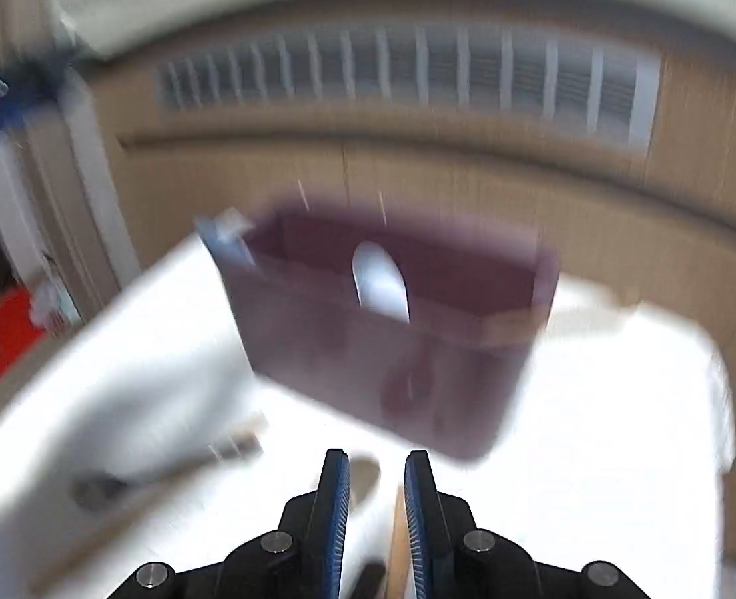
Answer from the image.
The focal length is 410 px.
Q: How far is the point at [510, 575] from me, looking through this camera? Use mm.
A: About 57mm.
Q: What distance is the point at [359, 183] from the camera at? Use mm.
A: I'd say 429mm.
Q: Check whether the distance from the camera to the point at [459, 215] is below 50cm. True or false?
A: true
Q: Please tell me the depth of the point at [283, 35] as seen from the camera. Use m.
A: Close to 0.359m.
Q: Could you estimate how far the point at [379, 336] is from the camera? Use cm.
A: Approximately 19.0cm.
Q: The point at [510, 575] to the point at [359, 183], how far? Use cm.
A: That's roughly 41.1cm.
